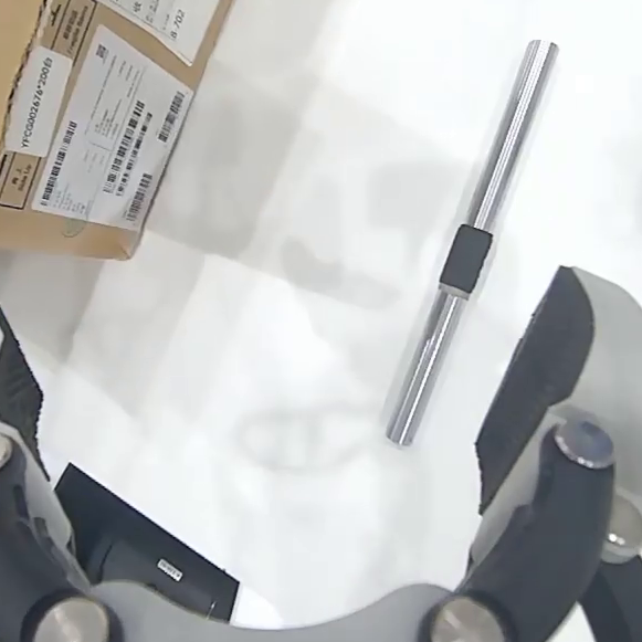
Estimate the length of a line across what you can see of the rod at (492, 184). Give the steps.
True size: about 23.5 cm
Edge pixels: (397, 443), (544, 45)
Size in pixels = sqrt((544 - 397)^2 + (443 - 45)^2) = 424 px
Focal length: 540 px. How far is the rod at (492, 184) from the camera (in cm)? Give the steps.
Distance from the camera = focal length * true size / size in pixels = 540 * 23.5 / 424 = 29.9 cm
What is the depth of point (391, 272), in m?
0.311
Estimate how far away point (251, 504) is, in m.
0.335
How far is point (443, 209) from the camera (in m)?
0.303
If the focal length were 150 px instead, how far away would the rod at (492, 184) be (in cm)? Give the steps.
Distance from the camera = focal length * true size / size in pixels = 150 * 23.5 / 424 = 8.3 cm
